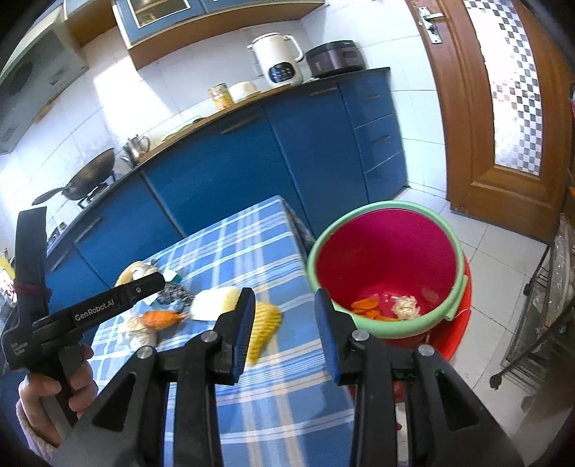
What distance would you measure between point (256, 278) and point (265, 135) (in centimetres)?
59.0

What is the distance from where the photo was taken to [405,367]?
0.201 ft

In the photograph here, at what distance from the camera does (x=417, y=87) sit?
784mm

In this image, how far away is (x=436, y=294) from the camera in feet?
1.173

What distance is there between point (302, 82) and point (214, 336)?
3.401 ft

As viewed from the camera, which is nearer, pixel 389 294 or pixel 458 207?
pixel 389 294

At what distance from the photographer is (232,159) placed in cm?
71.4

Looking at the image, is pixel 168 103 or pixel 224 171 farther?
pixel 168 103

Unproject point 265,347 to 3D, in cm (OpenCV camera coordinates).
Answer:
(-2.4, 12.7, 23.3)

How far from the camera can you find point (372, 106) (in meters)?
0.908

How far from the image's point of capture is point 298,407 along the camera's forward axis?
0.536ft

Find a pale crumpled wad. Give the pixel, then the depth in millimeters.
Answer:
[405, 306], 423 millimeters

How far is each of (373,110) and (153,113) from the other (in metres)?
1.145

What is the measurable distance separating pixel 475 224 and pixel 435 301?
2.761ft

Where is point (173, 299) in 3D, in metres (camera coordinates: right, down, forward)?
(-0.197, 0.108, 0.338)

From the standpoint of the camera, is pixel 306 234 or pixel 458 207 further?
pixel 458 207

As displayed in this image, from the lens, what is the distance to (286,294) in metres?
0.288

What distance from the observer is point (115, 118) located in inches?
30.36
